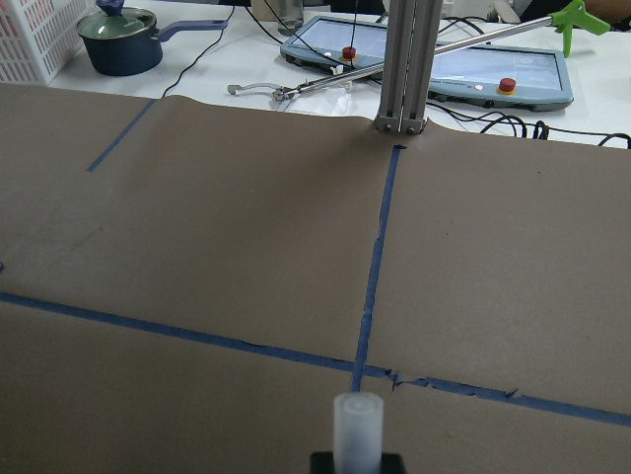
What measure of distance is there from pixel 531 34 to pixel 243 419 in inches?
43.28

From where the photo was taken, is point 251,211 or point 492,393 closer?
point 492,393

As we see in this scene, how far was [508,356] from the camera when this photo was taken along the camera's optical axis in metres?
0.412

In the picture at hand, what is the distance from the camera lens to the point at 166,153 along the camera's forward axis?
2.089ft

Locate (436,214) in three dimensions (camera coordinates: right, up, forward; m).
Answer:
(0.142, 0.025, 0.542)

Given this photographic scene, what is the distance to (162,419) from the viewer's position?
0.378 metres

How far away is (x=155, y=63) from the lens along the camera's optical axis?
1044mm

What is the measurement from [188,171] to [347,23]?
2.367 feet

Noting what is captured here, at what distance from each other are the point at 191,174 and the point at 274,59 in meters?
0.564

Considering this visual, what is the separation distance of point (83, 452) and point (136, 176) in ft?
1.159

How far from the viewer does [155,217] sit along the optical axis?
547 mm

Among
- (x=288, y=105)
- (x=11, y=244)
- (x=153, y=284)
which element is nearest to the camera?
(x=153, y=284)

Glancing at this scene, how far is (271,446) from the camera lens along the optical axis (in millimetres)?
361

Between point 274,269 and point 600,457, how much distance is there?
1.077 ft

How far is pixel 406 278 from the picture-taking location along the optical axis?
0.476 m

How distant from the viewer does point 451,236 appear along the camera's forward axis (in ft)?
1.697

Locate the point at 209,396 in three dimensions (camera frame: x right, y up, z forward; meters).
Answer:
(-0.092, -0.138, 0.391)

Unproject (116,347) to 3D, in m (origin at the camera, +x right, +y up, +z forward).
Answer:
(-0.187, -0.104, 0.426)

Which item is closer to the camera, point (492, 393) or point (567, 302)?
point (492, 393)

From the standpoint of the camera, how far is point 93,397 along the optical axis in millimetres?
391

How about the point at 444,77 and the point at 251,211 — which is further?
the point at 444,77

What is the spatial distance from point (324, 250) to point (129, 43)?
0.754 metres

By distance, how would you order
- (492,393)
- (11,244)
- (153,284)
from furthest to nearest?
(11,244)
(153,284)
(492,393)
